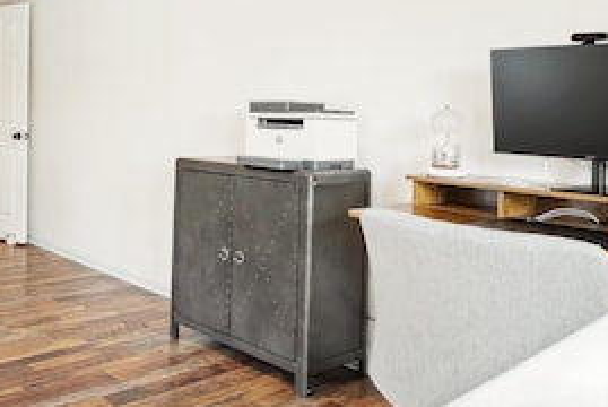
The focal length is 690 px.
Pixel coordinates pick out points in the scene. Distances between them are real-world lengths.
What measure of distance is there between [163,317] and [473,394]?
250 cm

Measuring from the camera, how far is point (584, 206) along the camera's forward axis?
270 centimetres

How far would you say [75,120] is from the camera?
504 cm

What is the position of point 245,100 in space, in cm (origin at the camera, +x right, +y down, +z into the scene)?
(-33, -58, 382)

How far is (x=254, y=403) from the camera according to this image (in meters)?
3.01

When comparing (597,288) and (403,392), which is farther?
(403,392)

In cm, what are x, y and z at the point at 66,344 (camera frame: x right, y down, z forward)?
(-121, 71, 345)

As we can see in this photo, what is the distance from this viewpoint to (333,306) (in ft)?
10.5

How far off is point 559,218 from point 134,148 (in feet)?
9.16

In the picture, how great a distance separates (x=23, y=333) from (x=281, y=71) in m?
1.94

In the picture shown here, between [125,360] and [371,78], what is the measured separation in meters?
1.77

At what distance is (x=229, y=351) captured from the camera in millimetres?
3571

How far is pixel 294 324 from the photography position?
312 cm

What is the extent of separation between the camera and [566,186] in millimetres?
2650

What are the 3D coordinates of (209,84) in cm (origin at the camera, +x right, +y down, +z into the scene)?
(-56, -70, 399)

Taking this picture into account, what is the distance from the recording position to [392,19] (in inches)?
123

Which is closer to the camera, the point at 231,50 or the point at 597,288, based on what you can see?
the point at 597,288

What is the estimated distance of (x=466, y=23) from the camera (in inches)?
114

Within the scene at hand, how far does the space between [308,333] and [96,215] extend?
241cm

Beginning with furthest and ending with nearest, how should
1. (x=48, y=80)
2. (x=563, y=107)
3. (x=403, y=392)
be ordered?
(x=48, y=80), (x=563, y=107), (x=403, y=392)

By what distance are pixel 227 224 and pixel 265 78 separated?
0.87 meters

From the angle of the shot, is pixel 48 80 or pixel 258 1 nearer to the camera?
pixel 258 1

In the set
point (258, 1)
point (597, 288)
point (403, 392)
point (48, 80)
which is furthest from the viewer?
point (48, 80)
